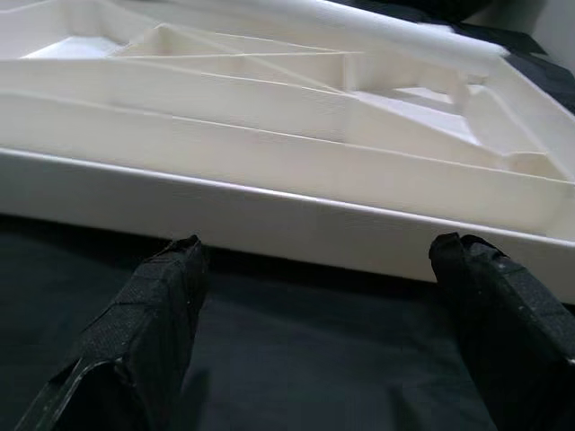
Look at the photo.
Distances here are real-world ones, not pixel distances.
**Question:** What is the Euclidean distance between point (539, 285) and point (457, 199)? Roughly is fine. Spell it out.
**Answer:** nine centimetres

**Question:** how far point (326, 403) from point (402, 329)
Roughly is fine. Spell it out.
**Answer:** five centimetres

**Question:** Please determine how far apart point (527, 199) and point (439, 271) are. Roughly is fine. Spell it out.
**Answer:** eight centimetres

